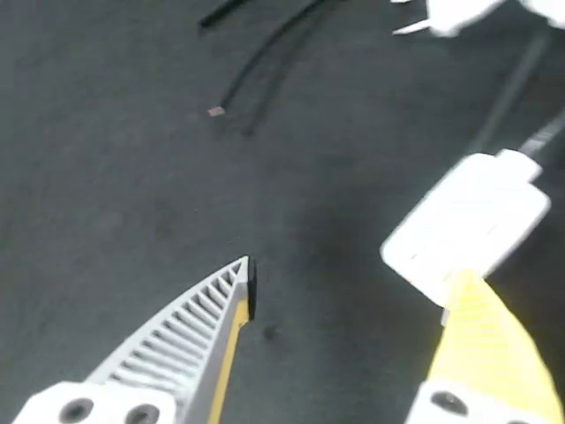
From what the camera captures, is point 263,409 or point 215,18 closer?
point 263,409

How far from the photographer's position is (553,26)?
15.8cm

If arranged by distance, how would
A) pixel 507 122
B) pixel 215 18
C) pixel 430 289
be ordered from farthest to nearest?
pixel 215 18
pixel 507 122
pixel 430 289

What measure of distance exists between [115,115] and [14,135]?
0.050 m

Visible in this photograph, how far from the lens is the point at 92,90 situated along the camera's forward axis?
0.184 m

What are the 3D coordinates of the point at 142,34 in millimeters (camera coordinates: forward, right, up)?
(184, -60, 79)

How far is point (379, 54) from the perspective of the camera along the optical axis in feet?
0.549

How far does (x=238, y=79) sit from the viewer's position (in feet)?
0.574

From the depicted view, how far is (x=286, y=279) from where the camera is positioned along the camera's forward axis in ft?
0.532

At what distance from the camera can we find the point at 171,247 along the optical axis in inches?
6.71

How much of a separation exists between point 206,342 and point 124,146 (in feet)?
0.384

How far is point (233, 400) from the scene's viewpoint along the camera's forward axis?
159mm

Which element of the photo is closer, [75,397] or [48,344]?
[75,397]

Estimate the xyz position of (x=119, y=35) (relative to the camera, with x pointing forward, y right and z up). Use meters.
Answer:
(0.186, -0.071, 0.079)

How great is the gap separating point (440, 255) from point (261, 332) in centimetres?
7.4

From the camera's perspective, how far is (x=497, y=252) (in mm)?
133

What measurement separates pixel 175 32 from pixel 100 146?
0.201 feet
